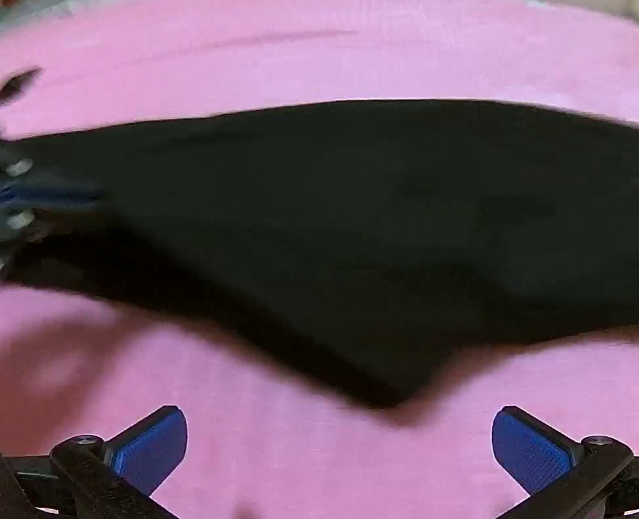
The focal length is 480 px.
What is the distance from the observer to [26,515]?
59mm

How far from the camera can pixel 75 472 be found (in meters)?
0.076

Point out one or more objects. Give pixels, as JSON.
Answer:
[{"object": "pink bed", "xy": [402, 35]}]

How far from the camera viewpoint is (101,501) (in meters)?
0.068

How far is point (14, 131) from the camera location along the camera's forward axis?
60.7 centimetres
